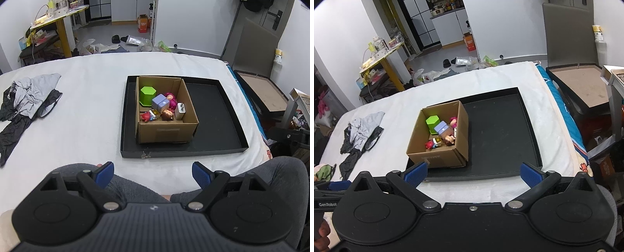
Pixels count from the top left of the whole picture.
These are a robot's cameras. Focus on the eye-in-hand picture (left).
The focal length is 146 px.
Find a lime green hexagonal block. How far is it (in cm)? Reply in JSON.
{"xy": [147, 95], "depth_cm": 45.4}
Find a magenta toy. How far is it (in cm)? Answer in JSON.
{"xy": [171, 99], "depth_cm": 48.4}
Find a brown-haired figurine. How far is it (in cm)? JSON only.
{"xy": [167, 114], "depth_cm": 45.1}
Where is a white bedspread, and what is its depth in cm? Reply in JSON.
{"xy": [87, 116], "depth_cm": 47.4}
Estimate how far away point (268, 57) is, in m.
0.72
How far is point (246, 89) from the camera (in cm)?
65.2
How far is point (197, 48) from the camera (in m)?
1.56
